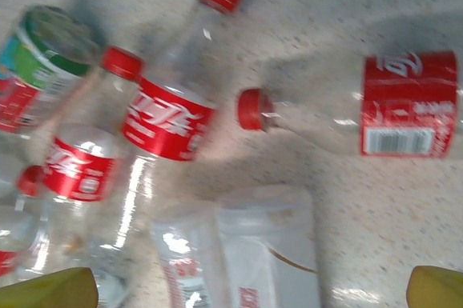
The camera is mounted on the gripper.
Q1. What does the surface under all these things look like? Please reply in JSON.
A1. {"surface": "pale, speckled, stone-like surface"}

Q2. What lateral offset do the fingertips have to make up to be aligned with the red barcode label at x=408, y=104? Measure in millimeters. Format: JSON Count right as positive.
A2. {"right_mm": 82}

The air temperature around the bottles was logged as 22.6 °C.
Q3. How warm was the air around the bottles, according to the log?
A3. The air around the bottles was logged at 22.6 °C.

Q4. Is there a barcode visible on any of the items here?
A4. Yes, a barcode can be seen on one of the labels.

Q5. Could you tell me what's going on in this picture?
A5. Several clear plastic bottles with red caps and red labels lie scattered about, mostly on the left, with one on its side at the upper right. A green and red container sits in the top left corner, and some whitish, translucent containers are at the bottom centre. Two yellowish-olive gripper tips poke in at the bottom corners.

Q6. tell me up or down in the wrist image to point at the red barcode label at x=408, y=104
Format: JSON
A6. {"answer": "up"}

